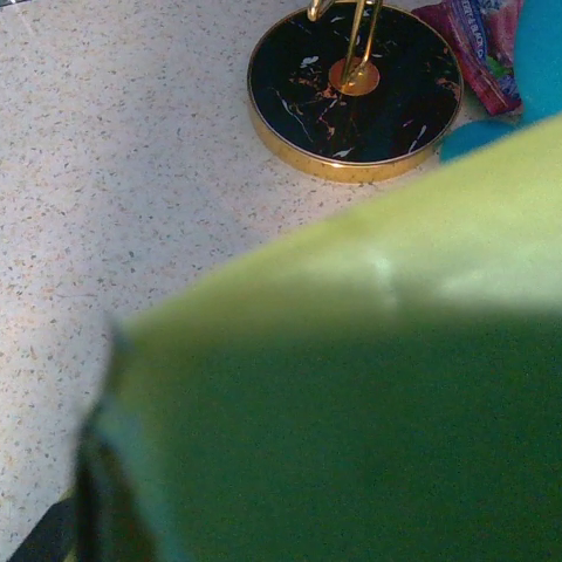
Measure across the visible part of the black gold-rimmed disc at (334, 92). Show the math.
Real span ~ 14.9 cm
Edges: (249, 92), (461, 92)
Span in the image = 461 - 249 = 212 px
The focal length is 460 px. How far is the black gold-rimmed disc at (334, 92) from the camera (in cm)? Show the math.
Distance = focal length * real span / span in the image = 460 * 14.9 / 212 = 32.3 cm
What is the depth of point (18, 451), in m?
0.267
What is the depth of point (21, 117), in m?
0.352
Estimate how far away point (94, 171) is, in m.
0.332
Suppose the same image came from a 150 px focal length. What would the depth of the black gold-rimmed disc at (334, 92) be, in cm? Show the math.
Distance = focal length * real span / span in the image = 150 * 14.9 / 212 = 10.5 cm
